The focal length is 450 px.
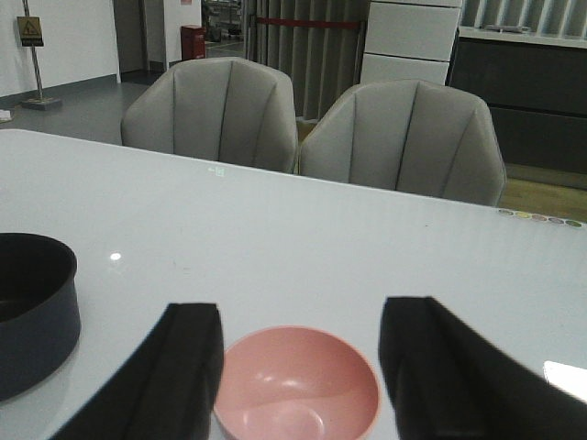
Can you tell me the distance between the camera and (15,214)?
0.71m

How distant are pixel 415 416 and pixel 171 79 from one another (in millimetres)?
1271

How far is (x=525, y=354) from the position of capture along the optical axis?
49.5 centimetres

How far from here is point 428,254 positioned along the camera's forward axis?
677mm

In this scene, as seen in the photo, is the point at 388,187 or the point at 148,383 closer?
the point at 148,383

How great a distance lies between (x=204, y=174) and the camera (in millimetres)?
906

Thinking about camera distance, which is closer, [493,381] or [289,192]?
[493,381]

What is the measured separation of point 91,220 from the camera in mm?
704

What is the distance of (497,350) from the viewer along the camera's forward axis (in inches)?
3.31

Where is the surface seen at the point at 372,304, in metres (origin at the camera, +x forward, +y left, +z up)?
(0.556, -0.101, -0.117)

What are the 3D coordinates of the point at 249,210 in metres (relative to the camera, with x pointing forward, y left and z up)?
(0.773, 0.070, -0.001)

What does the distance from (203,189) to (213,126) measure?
0.47 meters

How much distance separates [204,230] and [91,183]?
27.6 centimetres

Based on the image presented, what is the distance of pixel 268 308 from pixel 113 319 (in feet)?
0.56

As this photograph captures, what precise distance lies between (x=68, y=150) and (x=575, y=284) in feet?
3.17

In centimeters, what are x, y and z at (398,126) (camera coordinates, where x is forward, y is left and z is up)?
(115.0, -27.4, 21.3)

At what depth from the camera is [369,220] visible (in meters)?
0.77

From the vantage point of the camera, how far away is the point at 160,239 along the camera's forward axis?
26.18 inches

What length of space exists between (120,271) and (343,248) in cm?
31.2

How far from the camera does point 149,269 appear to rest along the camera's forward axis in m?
0.59

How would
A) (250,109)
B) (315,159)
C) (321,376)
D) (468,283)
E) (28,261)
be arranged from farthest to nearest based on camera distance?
(250,109) > (315,159) > (468,283) > (28,261) > (321,376)

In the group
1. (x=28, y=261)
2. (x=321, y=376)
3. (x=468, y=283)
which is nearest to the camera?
(x=321, y=376)

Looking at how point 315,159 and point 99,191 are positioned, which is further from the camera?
point 315,159
